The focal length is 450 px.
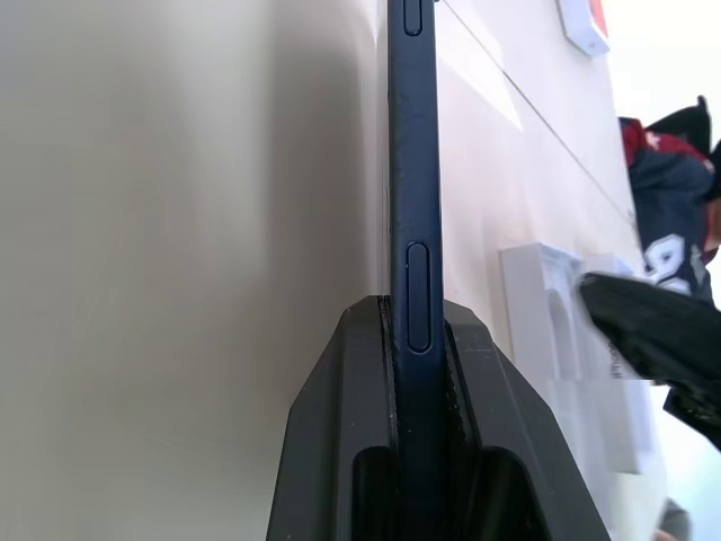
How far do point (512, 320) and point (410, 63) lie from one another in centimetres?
17.0

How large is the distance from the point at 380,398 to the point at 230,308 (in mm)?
54

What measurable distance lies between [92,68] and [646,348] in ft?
0.570

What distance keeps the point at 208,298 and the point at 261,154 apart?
4.3 cm

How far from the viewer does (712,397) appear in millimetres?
145

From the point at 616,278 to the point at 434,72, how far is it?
108 millimetres

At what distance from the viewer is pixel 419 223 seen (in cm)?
7.5

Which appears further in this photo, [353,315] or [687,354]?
[687,354]

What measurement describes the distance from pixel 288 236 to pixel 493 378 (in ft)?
0.236

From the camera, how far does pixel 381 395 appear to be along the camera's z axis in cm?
6.2

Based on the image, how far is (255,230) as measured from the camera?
113 mm

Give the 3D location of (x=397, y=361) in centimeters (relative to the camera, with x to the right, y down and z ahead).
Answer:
(0.6, 1.4, 7.0)

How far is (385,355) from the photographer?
72 millimetres

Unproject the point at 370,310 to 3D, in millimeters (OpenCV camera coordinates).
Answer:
(2, 7, 83)

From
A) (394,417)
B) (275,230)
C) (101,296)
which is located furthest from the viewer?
(275,230)

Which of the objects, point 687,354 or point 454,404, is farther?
point 687,354

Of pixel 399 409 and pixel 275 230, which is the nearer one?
pixel 399 409

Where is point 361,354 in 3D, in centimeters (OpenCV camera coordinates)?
(0.0, 1.3, 7.0)

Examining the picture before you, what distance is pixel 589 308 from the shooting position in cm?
14.9

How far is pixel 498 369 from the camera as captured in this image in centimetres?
6.8

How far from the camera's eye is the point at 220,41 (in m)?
0.117

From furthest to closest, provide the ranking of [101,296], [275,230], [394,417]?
[275,230], [101,296], [394,417]

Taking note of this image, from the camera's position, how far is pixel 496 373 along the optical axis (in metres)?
0.067
